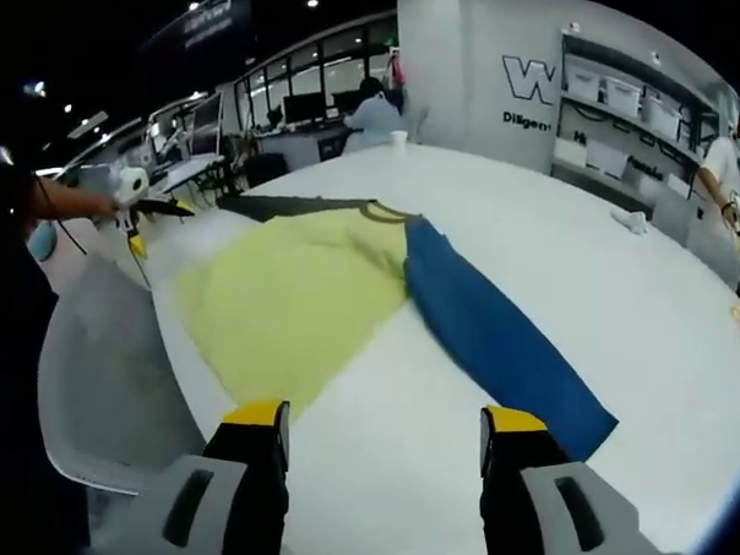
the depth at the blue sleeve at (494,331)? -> Estimated at 26 centimeters.
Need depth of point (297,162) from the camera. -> Somewhere near 236 centimeters.
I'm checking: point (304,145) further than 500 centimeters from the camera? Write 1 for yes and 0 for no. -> 0
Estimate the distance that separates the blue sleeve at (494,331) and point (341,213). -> They're about 37 centimeters apart.
